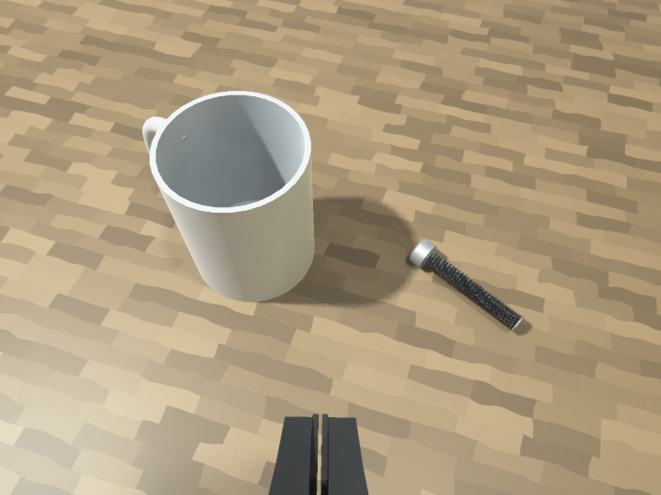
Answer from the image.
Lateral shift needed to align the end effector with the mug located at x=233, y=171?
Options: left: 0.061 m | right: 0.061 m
left: 0.061 m
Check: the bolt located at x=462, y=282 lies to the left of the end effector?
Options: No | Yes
No
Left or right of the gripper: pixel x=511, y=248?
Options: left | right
right
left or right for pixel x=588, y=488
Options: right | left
right
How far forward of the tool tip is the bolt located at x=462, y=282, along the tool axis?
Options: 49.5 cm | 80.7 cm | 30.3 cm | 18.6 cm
18.6 cm
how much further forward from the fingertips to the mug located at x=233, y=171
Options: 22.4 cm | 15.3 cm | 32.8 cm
22.4 cm
